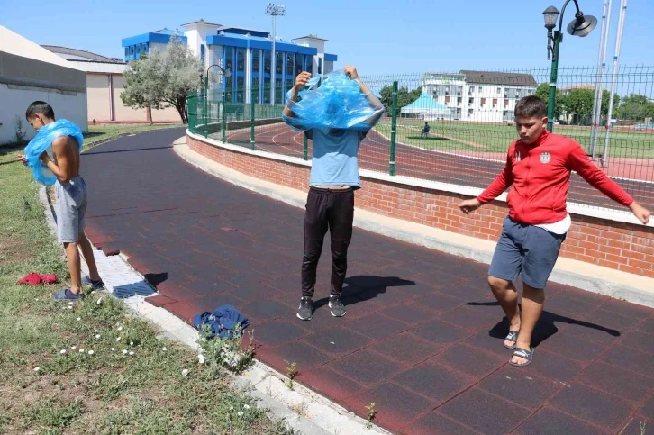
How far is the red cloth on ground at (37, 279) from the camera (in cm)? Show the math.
Edges: (16, 281), (57, 281)
True span ≈ 37.3 cm
Apparent span = 57 - 16 = 41 px
Focal length ≈ 560 px
Distance = focal length * true span / apparent span = 560 * 37.3 / 41 = 509.5 cm
